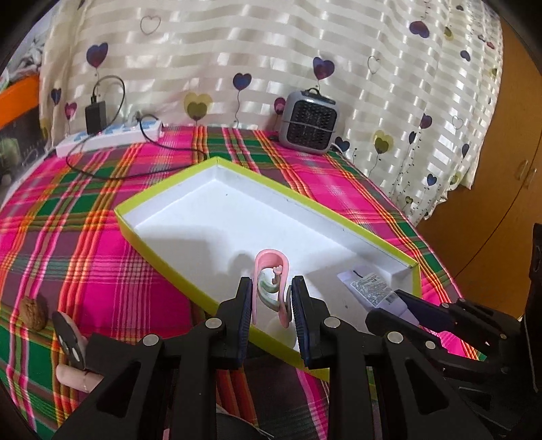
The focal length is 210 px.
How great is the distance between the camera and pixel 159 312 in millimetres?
133

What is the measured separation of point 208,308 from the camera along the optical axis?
135 mm

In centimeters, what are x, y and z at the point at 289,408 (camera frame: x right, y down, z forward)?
(1.3, 12.0, 10.3)

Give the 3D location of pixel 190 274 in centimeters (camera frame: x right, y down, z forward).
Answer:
(-6.7, 3.7, 16.3)

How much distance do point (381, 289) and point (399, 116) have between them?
0.59 metres

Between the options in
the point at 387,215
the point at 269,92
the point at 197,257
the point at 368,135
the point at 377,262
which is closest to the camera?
the point at 197,257

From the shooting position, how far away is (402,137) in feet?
1.67

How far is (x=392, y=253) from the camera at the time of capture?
0.661 ft

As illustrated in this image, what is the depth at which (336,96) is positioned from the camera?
445mm

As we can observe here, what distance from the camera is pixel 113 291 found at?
5.14 inches

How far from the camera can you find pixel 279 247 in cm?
20.9

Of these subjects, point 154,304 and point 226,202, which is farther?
point 226,202

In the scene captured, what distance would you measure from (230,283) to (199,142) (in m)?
0.32

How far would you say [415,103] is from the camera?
0.42 meters

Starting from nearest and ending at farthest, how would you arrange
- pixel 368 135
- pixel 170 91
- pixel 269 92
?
pixel 170 91 < pixel 269 92 < pixel 368 135

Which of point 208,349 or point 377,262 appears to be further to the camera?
point 377,262

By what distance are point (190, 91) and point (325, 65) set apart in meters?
0.33

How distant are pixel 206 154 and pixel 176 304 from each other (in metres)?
0.27

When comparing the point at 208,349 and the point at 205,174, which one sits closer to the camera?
the point at 208,349

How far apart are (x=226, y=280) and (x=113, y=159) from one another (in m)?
0.30

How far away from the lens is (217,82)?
0.37 m

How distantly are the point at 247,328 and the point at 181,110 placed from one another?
0.49 metres

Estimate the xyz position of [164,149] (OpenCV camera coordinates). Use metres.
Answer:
(-0.191, -0.145, 0.319)
